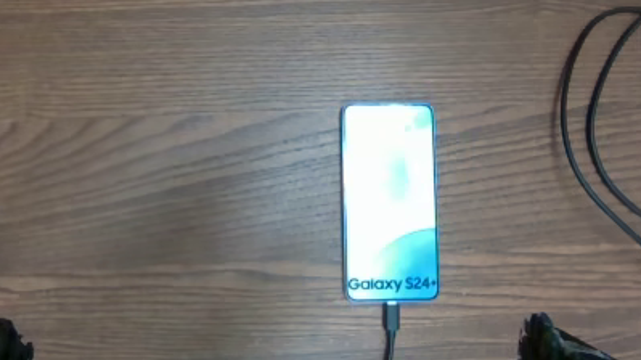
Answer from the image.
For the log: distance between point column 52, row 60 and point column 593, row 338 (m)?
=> 0.50
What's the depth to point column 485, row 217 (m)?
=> 0.44
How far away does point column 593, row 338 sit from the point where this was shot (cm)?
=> 45
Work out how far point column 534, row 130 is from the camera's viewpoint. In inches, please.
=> 18
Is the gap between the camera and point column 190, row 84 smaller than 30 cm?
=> no
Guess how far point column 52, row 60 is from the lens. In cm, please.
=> 40
